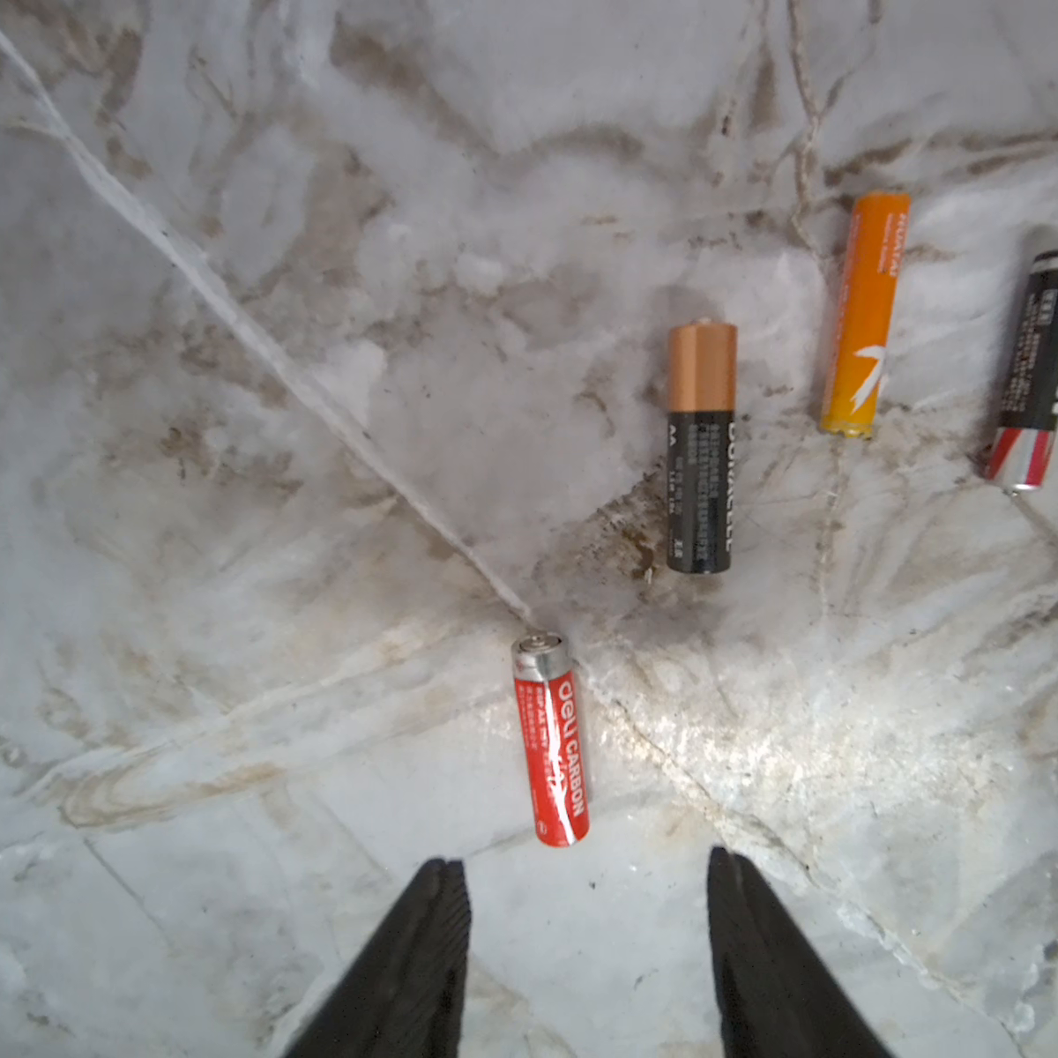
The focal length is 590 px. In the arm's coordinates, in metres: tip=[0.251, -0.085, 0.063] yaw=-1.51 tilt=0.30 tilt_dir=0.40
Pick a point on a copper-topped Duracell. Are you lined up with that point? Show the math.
Copper-topped Duracell: at (703, 343)
Where the gripper would land: (614, 721)
Offset right in the image ≈ 0.018 m
Offset up in the image ≈ 0.083 m
Image right, in the arm's axes = (cos(yaw), sin(yaw)) = (cos(-1.51), sin(-1.51)) = (0.061, -0.998)
Image up, in the arm's axes = (-sin(yaw), cos(yaw)) = (0.998, 0.061)
Move = offset right × image right + offset up × image up = 0.018 × (0.061, -0.998) + 0.083 × (0.998, 0.061) = (0.084, -0.013) m
Goal = tip + move = (0.251, -0.085) + (0.084, -0.013) = (0.335, -0.098) m
Distance to move = √(0.084² + (-0.013)²) = 0.085 m
Lined up (within 0.02 m)? 0.085 ≥ 0.02, so no
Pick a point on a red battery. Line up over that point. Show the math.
Red battery: at (544, 677)
Where the gripper would land: (614, 721)
Offset right in the image ≈ -0.016 m
Offset up in the image ≈ 0.014 m
Image right, in the arm's axes = (cos(yaw), sin(yaw)) = (cos(-1.51), sin(-1.51)) = (0.061, -0.998)
Image up, in the arm's axes = (-sin(yaw), cos(yaw)) = (0.998, 0.061)
Move = offset right × image right + offset up × image up = -0.016 × (0.061, -0.998) + 0.014 × (0.998, 0.061) = (0.013, 0.017) m
Goal = tip + move = (0.251, -0.085) + (0.013, 0.017) = (0.264, -0.068) m
Distance to move = √(0.013² + 0.017²) = 0.021 m
Lined up before moving (within 0.02 m)? 0.021 ≥ 0.02, so no
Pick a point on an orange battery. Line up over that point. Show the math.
Orange battery: at (879, 211)
Where the gripper would land: (614, 721)
Offset right in the image ≈ 0.051 m
Offset up in the image ≈ 0.106 m
Image right, in the arm's axes = (cos(yaw), sin(yaw)) = (cos(-1.51), sin(-1.51)) = (0.061, -0.998)
Image up, in the arm's axes = (-sin(yaw), cos(yaw)) = (0.998, 0.061)
Move = offset right × image right + offset up × image up = 0.051 × (0.061, -0.998) + 0.106 × (0.998, 0.061) = (0.109, -0.044) m
Goal = tip + move = (0.251, -0.085) + (0.109, -0.044) = (0.360, -0.129) m
Distance to move = √(0.109² + (-0.044)²) = 0.118 m
Lined up before moving (within 0.02 m)? 0.118 ≥ 0.02, so no
